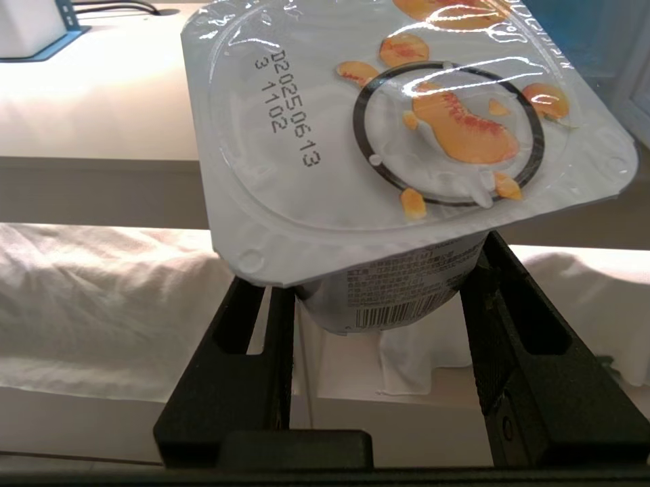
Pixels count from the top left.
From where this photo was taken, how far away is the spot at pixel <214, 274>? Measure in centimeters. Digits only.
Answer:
76.0
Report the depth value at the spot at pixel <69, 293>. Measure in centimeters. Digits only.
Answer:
82.4
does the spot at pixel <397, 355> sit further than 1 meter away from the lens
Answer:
No.
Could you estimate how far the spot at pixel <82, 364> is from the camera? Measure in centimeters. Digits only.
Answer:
85.5
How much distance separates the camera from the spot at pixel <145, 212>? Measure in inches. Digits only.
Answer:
20.9
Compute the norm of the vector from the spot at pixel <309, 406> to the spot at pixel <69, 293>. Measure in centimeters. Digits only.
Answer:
49.4
